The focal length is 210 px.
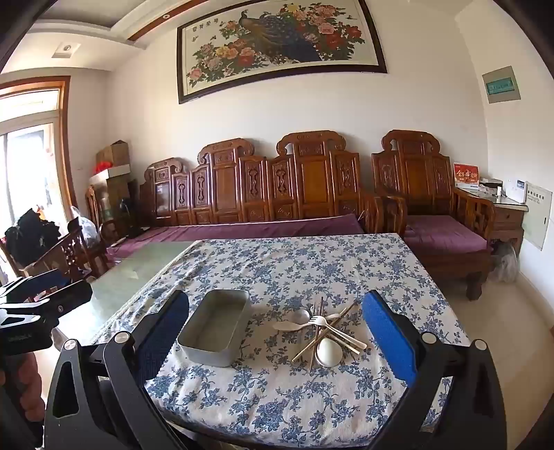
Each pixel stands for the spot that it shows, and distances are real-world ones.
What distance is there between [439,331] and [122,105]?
307.8 cm

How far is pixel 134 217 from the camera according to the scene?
180.7 centimetres

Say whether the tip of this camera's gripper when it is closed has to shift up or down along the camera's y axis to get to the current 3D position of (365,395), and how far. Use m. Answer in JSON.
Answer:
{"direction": "down", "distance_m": 0.241}

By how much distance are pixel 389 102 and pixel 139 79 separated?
98.38 inches

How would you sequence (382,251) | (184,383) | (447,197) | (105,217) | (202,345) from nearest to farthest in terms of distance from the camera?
(184,383) → (202,345) → (382,251) → (447,197) → (105,217)

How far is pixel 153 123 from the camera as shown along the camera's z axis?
1.69 meters

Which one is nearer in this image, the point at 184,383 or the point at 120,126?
the point at 184,383

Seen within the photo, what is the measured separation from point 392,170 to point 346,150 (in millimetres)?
381

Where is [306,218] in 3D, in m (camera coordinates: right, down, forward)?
(0.227, -0.109, 1.564)

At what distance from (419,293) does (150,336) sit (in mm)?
620

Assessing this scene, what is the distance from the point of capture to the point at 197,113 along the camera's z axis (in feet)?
5.21

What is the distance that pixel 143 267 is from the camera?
0.83 m

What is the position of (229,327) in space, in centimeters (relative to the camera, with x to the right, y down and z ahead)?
(-11.2, 22.8, 47.3)

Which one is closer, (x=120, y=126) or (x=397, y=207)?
(x=397, y=207)

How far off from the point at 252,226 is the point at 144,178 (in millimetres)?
1360

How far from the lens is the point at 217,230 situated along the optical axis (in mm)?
1542

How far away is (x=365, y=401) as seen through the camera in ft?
0.83

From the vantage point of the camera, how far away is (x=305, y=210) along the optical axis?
5.113 ft

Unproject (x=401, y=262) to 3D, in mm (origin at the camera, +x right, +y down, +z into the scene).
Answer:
(432, 99, 639)

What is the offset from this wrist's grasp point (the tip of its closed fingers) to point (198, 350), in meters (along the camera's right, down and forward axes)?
(-0.150, 0.190, 0.221)

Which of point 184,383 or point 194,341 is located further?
point 194,341

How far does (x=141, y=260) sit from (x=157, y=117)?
158.2 cm

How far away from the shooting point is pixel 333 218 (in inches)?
57.52

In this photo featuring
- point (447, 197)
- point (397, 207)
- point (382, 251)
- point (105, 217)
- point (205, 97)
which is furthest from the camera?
point (105, 217)

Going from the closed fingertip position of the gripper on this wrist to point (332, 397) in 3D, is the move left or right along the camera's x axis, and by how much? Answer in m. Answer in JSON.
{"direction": "right", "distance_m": 0.096}

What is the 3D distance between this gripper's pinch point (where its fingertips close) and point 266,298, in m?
0.47

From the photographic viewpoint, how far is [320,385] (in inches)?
12.00
